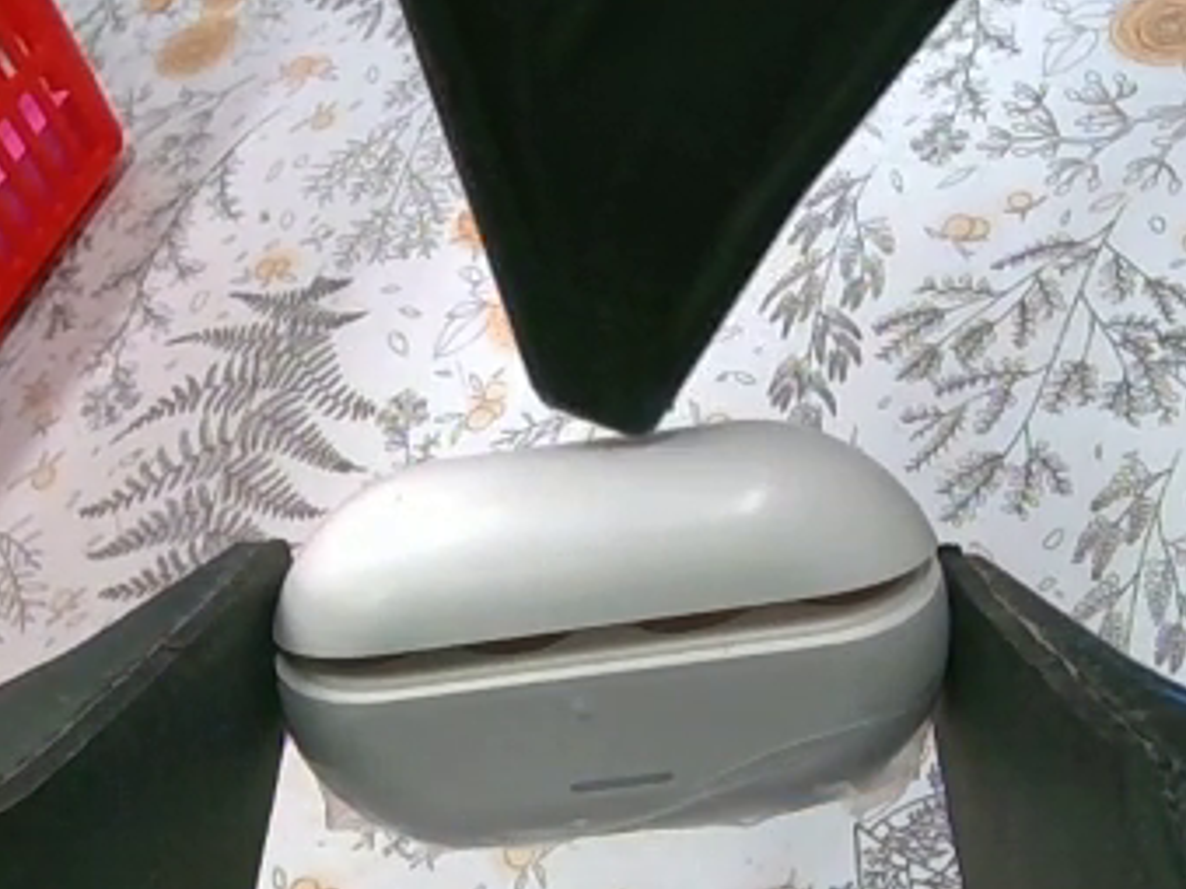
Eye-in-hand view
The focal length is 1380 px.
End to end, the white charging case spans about 63 mm.
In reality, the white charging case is 37 mm wide.
